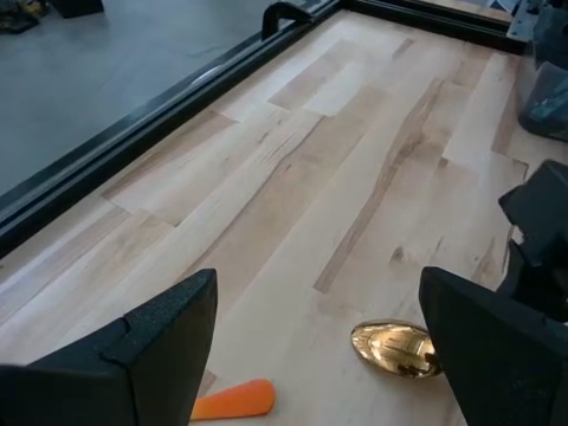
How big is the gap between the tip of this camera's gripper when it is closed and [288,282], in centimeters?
20.5

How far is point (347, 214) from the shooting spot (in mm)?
362

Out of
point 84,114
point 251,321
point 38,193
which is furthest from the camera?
point 84,114

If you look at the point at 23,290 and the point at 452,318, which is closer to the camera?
the point at 452,318

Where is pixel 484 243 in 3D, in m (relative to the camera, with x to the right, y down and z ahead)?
(0.182, 0.027, 0.346)

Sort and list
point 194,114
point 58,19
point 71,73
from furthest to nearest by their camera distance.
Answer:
point 58,19 > point 71,73 > point 194,114

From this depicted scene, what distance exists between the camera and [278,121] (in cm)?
45.8

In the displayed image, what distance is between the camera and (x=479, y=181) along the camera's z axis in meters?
0.400

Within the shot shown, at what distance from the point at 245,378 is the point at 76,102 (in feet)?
7.516

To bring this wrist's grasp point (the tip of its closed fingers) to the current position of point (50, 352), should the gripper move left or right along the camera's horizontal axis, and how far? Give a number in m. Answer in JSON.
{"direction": "left", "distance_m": 0.175}

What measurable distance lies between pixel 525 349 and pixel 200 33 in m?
3.008

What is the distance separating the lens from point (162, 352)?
7.0 cm

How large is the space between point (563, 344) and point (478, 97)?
53.0cm

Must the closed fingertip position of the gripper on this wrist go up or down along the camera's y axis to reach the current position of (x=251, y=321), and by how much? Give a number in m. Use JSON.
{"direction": "down", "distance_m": 0.061}

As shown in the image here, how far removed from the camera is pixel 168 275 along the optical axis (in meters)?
0.311

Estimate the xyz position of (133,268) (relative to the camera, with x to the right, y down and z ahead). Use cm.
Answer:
(-12.4, 4.5, 31.5)

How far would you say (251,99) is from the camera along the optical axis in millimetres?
487

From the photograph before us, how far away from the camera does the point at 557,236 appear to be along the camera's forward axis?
0.163 metres

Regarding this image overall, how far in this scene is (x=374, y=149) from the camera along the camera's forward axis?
430 mm

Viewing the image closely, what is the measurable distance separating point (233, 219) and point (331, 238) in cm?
9.1

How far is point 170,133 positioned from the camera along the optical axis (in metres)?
0.434

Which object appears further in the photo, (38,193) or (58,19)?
(58,19)

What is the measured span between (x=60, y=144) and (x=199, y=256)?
1889mm

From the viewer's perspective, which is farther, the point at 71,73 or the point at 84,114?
the point at 71,73

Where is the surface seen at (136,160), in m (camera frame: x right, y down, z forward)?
(-0.155, -0.055, 0.403)

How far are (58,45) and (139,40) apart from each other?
0.519m

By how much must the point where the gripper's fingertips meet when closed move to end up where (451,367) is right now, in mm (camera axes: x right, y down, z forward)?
(29, 17, -19)
